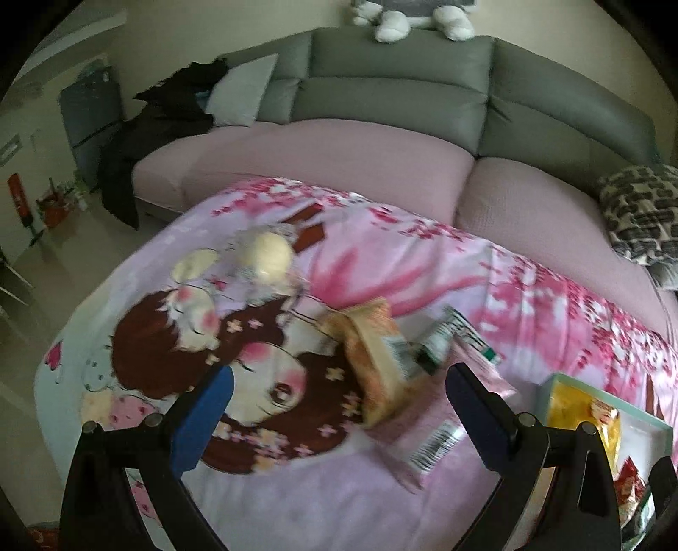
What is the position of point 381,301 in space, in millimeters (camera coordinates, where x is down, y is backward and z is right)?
(9, -234, 39)

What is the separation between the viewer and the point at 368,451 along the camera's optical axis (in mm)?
165

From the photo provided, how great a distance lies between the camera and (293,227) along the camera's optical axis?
0.275 meters

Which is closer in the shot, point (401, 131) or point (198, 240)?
point (198, 240)

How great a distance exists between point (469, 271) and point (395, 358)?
16.7 centimetres

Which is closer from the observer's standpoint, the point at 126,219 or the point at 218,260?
the point at 218,260

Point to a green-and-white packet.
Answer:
[462,335]

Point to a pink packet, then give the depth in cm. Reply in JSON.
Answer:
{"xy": [441, 428], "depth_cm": 13.6}

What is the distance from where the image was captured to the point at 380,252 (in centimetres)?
29.7

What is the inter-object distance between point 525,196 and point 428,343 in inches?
18.21

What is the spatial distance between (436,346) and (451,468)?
100mm

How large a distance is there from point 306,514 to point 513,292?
11.87 inches

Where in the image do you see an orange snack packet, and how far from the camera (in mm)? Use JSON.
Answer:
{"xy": [373, 360], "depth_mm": 176}

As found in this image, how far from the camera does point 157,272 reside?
0.934 ft

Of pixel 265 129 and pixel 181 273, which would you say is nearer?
pixel 181 273

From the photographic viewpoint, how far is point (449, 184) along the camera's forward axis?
1.622ft

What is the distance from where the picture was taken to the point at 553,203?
0.401 metres

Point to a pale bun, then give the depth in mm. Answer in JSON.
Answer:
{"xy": [265, 259], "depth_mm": 241}

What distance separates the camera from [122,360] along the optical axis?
0.200 m

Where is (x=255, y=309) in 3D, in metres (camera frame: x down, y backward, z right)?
(0.017, -0.250, -0.082)

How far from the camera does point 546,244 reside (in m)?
0.321
